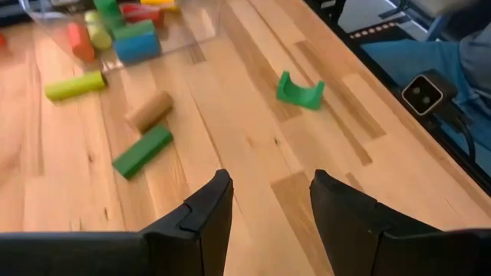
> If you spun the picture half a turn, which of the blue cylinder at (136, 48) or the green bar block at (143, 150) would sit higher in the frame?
The green bar block.
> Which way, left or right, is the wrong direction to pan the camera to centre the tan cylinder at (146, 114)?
Right.
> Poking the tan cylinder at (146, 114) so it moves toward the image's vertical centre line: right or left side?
Left.
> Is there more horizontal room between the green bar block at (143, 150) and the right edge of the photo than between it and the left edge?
Yes.
